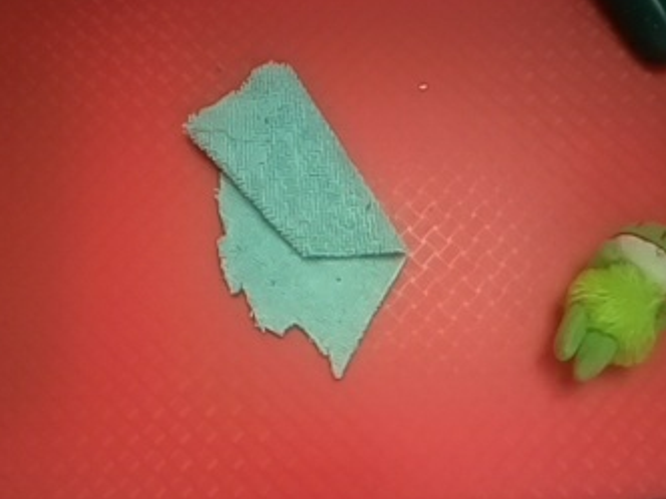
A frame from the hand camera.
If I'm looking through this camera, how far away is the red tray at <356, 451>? About 0.290 metres.
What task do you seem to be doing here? Possibly folding or picking up a cloth
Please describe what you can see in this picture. A ragged-edged, partly folded teal cloth lies on a textured red surface, with a fuzzy green toy at the right and a dark object in the top right corner.
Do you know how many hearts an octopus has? Three hearts
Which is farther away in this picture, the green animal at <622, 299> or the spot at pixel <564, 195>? The spot at pixel <564, 195>.
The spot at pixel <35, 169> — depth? About 0.327 metres.
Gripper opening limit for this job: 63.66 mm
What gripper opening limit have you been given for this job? The gripper opening limit is 63.66 mm.
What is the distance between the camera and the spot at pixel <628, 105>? About 0.326 metres.
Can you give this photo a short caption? Folded teal cloth on red surface
